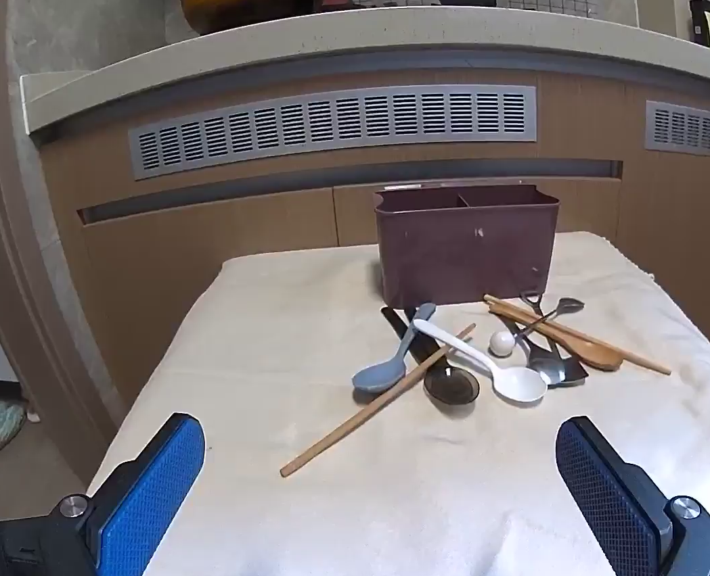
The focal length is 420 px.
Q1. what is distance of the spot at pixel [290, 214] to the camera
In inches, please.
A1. 22.8

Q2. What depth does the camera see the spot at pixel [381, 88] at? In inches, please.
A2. 19.5

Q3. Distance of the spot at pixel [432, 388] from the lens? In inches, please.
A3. 11.6

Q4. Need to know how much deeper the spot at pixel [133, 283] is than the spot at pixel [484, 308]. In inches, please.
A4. 9.1

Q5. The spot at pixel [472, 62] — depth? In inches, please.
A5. 18.6

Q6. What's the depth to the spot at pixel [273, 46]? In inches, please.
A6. 17.8

